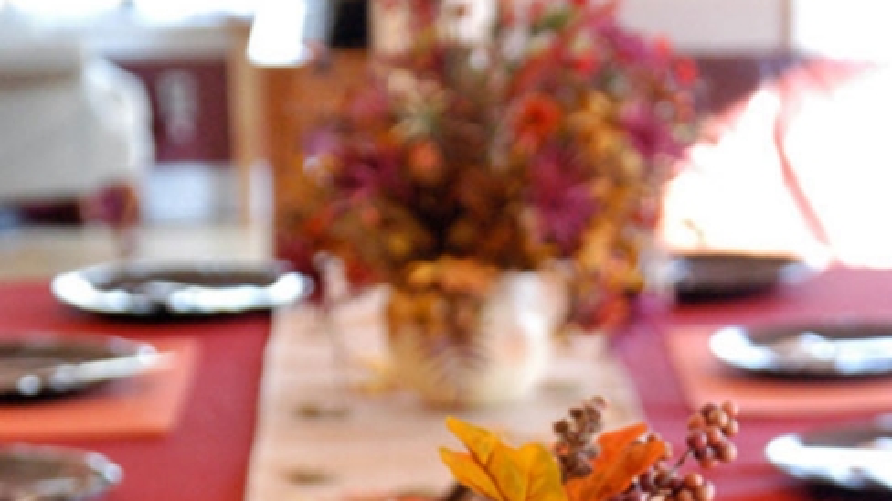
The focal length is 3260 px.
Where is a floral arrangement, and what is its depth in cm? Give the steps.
Location: (499, 145)
Edge pixels: (287, 225), (690, 83)
Span in the image = √((690 - 287)² + (225 - 83)²) = 427 px
Physical span ≈ 42.5 cm
Distance from the camera = focal length · physical span / span in the image = 3260 · 42.5 / 427 = 324.5 cm
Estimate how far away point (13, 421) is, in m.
3.411
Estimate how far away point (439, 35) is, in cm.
329.3
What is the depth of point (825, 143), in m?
4.566
